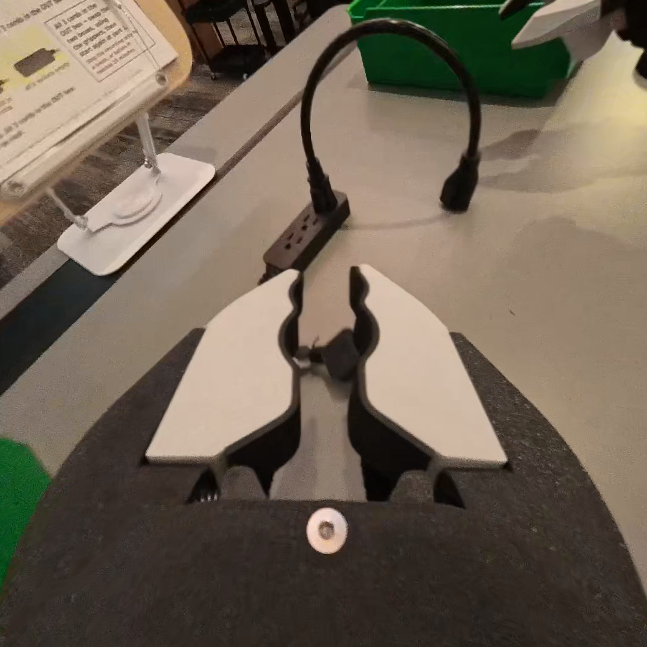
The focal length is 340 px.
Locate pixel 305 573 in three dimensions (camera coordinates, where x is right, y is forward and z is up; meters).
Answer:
(-0.002, 0.048, -0.033)

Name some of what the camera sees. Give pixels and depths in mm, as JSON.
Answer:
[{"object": "power strip", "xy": [307, 229], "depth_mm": 351}, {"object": "free plug", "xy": [458, 184], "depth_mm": 309}, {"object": "tabletop", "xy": [538, 327], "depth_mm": 266}]

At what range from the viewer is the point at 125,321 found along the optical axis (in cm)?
38.8

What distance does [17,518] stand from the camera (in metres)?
0.242

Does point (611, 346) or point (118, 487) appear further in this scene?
point (611, 346)

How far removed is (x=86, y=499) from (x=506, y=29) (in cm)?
51.6

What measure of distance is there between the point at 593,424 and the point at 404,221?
23.8cm

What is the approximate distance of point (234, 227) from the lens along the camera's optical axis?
16.50 inches

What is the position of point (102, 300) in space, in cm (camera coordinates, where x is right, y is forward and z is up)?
(-26.8, 41.6, 3.2)

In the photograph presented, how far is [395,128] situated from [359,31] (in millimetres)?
243

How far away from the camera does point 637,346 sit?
0.241 meters

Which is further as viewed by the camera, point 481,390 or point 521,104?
point 521,104

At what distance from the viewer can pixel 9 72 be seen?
0.988 ft

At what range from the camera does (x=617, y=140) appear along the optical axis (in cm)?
32.9

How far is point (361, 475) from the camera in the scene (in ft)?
0.829

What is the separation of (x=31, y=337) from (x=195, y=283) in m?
0.215

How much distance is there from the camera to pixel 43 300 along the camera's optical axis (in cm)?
44.6

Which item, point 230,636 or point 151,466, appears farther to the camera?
point 151,466
